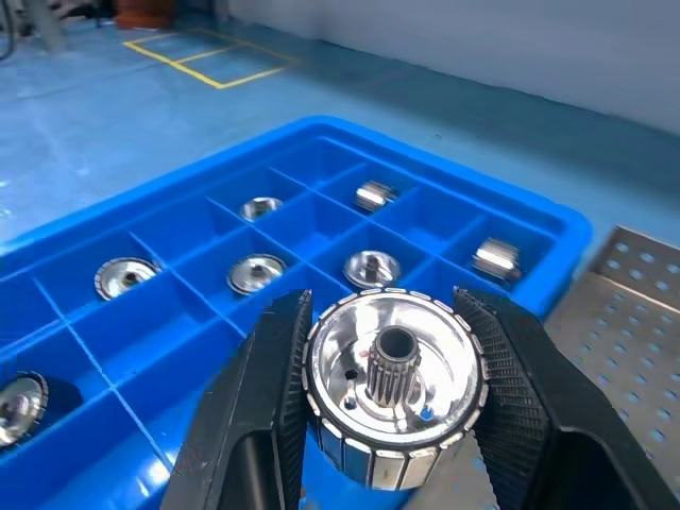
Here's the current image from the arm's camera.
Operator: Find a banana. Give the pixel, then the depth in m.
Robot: I don't see the banana anywhere in the frame.
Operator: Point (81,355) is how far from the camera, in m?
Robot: 0.228 metres or so.
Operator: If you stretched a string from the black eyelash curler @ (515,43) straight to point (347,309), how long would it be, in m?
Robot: I don't see a black eyelash curler.
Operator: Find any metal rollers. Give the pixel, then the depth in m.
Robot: (391,385), 0.073 metres
